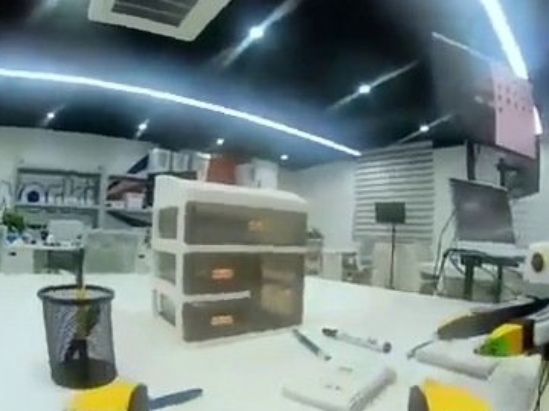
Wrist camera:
The surface at 334,40 lies at roughly 2.82 m from the camera.
The depth of the surface at 138,183 is 5.00 m.
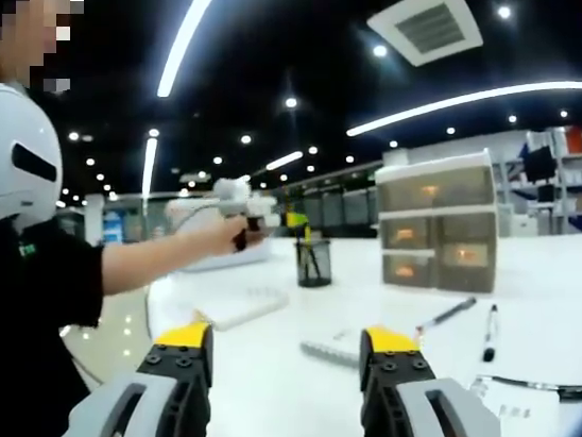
The surface at 325,300 lies at roughly 0.38 m from the camera.
The depth of the surface at 208,186 is 5.44 m.
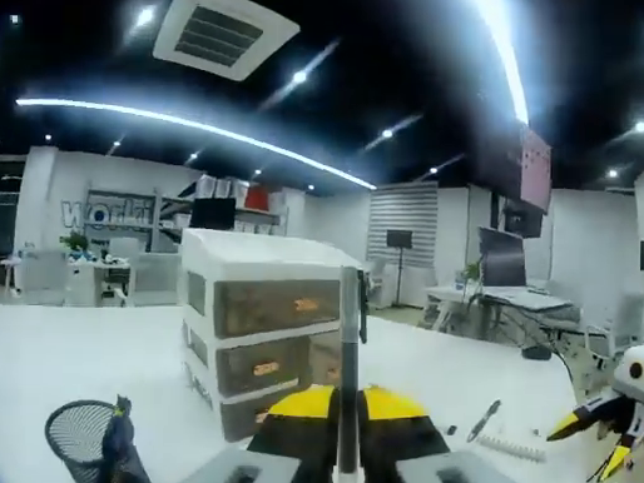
The surface at 490,229 lies at roughly 0.84 m from the camera.
The depth of the surface at 258,313 is 0.27 m.
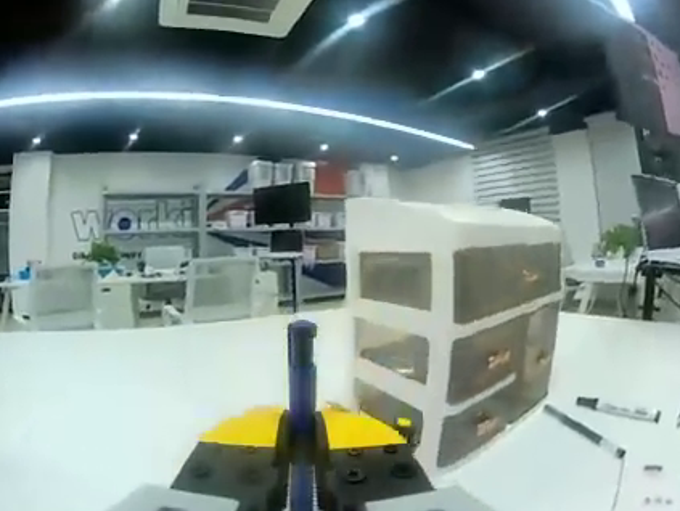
The surface at 282,90 lies at roughly 3.48 m from the camera.
The depth of the surface at 92,352 is 0.55 m.
